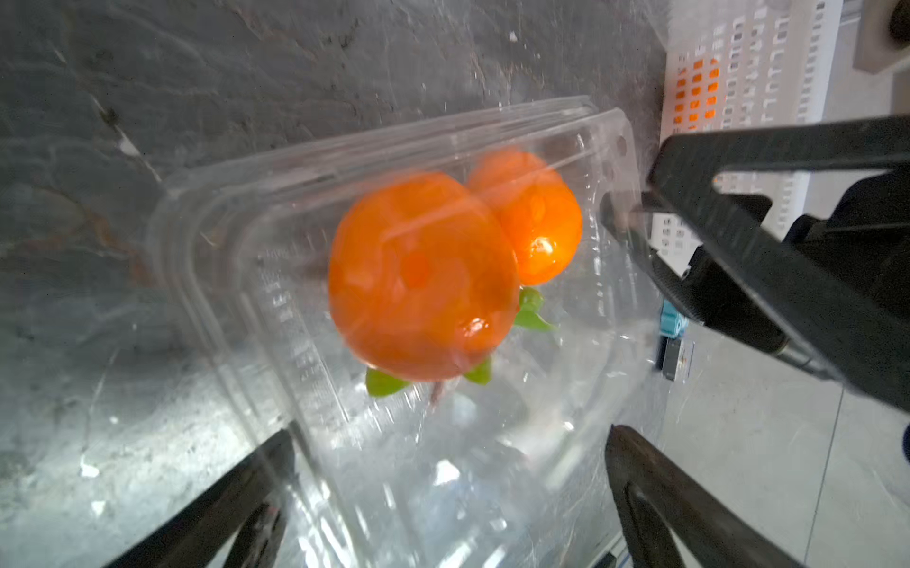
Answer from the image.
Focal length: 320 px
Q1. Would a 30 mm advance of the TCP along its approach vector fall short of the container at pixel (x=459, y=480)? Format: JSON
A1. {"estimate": true}

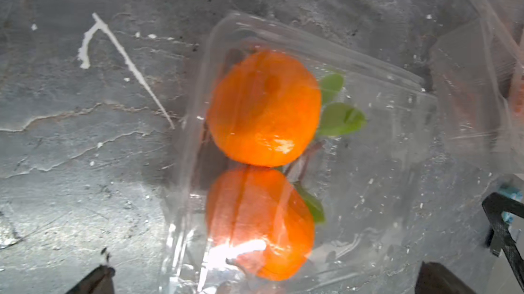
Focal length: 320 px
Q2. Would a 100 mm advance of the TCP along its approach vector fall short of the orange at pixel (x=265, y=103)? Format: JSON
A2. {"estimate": false}

